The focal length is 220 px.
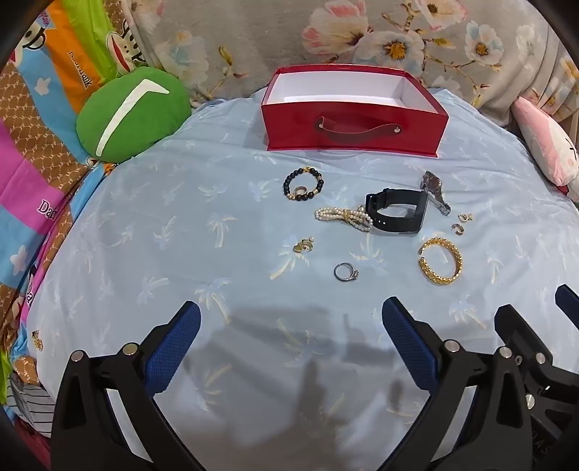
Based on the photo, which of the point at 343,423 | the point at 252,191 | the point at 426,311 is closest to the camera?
the point at 343,423

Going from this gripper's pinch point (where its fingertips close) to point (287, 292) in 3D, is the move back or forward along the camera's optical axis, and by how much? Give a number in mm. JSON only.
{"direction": "forward", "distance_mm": 79}

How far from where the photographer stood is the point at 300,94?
492mm

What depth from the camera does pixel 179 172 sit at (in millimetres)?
371

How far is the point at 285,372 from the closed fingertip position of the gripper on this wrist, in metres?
0.087

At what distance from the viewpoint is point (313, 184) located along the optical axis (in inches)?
12.09

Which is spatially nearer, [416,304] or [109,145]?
[416,304]

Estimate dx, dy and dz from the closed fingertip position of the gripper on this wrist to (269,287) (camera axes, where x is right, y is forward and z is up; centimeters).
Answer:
(-1.9, 8.5, -1.6)

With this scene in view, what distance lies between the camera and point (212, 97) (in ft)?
1.889

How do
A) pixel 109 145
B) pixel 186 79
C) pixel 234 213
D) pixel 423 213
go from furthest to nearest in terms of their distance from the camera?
pixel 186 79
pixel 109 145
pixel 234 213
pixel 423 213

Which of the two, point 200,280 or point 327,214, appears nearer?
point 200,280

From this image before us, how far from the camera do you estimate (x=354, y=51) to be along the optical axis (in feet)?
1.432

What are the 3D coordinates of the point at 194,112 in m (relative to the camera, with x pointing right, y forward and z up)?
(-0.301, 0.585, 0.390)

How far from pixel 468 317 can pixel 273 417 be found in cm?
21.0

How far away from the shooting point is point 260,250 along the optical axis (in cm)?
24.4

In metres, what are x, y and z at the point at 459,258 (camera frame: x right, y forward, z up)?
(0.196, 0.202, -0.028)

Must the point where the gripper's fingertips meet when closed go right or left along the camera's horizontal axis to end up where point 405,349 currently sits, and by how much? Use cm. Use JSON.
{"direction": "right", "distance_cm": 5.1}

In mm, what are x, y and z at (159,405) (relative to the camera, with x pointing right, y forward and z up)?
(-124, 138, -162)

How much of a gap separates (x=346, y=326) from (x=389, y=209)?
16.1cm

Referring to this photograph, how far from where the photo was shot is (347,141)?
12.59 inches

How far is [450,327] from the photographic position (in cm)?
16.3

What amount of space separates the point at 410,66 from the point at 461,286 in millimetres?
626

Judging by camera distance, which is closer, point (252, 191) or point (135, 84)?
point (252, 191)

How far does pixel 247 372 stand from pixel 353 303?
0.380ft

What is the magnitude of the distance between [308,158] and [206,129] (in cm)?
28.9

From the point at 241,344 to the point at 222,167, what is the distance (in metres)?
0.290

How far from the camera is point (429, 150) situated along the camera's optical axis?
1.095ft
